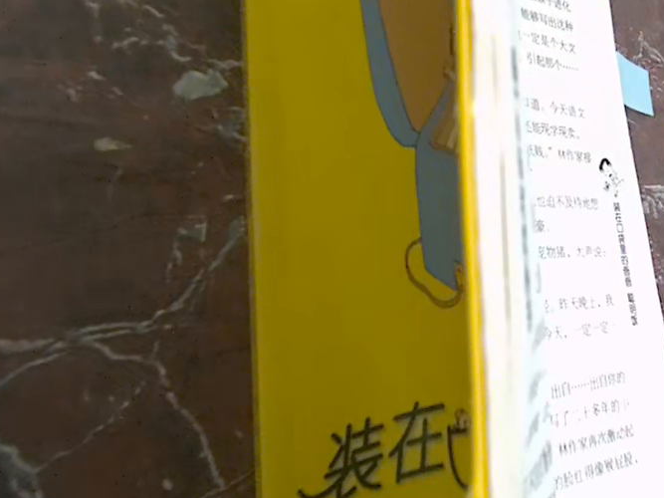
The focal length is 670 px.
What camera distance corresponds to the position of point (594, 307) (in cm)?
21.5

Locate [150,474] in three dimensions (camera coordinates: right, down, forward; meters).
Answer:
(-0.036, 0.044, 0.162)

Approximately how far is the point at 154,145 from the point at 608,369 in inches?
6.01

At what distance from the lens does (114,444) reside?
160 mm

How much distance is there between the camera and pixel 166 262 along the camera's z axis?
0.556 ft

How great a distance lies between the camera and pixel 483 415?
0.069 m

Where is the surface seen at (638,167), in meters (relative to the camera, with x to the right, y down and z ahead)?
(0.125, -0.031, 0.252)

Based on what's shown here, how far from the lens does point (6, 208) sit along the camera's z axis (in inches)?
6.21

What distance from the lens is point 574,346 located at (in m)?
0.208

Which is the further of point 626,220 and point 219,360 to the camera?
point 626,220

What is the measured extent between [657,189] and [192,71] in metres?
0.186

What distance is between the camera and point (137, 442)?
0.531 ft

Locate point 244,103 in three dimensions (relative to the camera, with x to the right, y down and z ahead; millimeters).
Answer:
(-21, -36, 183)

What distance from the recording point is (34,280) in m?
0.158

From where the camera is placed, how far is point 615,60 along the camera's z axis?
245 mm

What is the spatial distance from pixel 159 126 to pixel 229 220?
0.026 metres

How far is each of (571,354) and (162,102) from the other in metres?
0.137

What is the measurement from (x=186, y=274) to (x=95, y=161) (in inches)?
1.21

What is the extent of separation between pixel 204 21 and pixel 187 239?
53 millimetres
